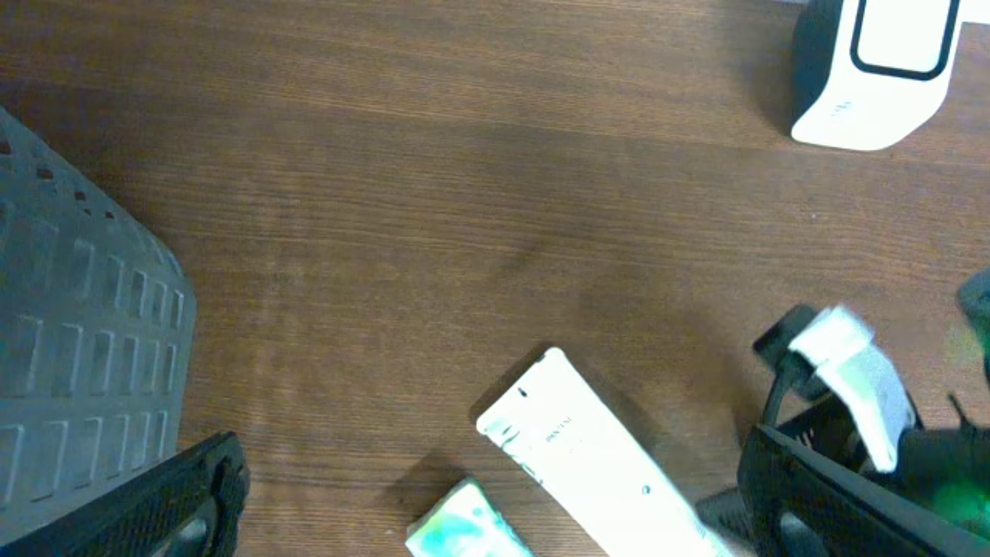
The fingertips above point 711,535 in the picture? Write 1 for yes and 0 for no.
1
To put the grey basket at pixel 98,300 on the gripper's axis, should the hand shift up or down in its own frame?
down
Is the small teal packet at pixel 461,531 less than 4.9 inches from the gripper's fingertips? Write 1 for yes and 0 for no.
0
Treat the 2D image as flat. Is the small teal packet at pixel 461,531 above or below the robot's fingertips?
below
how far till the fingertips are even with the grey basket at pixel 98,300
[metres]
0.117 metres
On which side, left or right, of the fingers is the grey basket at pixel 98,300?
left
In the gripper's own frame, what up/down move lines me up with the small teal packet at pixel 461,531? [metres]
down: 0.194 metres
